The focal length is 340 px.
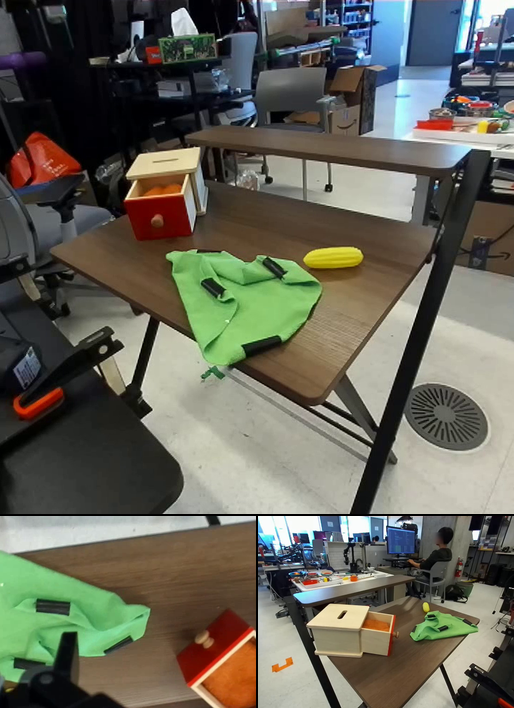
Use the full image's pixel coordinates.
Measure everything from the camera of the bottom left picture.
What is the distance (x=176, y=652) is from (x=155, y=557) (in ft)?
0.52

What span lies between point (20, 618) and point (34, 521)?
0.69 metres

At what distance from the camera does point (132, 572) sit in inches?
19.23

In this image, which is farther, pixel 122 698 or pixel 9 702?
pixel 122 698

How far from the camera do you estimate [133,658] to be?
1.783ft

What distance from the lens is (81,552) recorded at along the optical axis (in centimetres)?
46.9

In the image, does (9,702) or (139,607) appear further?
(139,607)

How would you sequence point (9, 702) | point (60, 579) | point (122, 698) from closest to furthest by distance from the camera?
point (9, 702) < point (60, 579) < point (122, 698)

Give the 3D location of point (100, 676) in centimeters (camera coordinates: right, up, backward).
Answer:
(-4.5, -10.3, -55.3)

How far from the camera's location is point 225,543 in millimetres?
483

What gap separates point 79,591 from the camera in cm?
47.5

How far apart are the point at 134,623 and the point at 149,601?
1.56 inches

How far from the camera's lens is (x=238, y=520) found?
1144 mm

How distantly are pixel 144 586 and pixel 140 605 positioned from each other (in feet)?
0.09

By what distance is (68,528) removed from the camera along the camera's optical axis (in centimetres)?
111.5

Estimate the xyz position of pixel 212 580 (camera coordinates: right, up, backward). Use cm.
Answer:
(12.2, 4.5, -50.0)

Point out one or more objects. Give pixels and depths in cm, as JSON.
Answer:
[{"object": "tabletop", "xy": [213, 563], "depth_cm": 49.1}]

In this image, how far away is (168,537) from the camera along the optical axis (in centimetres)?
47.4
